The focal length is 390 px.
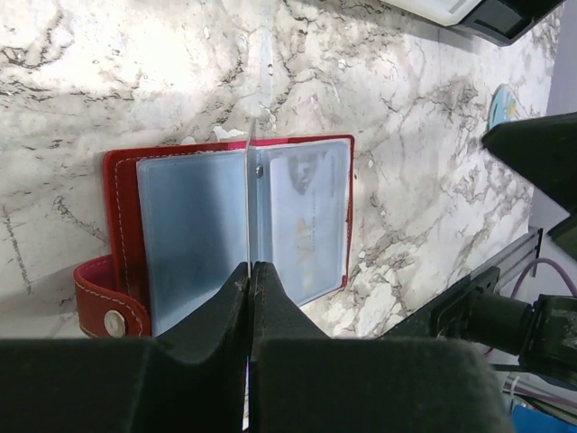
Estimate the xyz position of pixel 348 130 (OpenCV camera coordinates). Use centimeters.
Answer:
(3.9, -5.6, 25.6)

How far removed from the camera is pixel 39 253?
13.6cm

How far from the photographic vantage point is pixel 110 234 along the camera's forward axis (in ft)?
0.493

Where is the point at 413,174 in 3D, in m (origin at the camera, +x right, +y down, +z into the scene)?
(0.104, -0.035, 0.333)

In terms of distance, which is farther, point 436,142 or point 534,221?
point 534,221

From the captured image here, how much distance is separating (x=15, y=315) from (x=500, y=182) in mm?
536

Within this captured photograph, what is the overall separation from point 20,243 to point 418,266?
32.7 cm

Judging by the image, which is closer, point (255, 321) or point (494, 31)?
point (255, 321)

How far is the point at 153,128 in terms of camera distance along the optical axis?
0.523 feet

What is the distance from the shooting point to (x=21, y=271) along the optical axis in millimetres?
132

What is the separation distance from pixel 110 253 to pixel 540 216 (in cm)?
72.8

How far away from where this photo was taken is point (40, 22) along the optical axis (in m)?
0.125

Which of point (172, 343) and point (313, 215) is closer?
point (172, 343)

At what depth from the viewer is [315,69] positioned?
22.5cm

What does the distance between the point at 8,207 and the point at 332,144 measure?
16.2 centimetres

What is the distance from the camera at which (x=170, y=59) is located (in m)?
0.160

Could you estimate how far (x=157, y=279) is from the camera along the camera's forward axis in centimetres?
15.9

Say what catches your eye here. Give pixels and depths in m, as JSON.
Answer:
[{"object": "credit card", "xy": [306, 212], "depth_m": 0.222}, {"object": "open card holder", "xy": [123, 207], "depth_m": 0.148}]
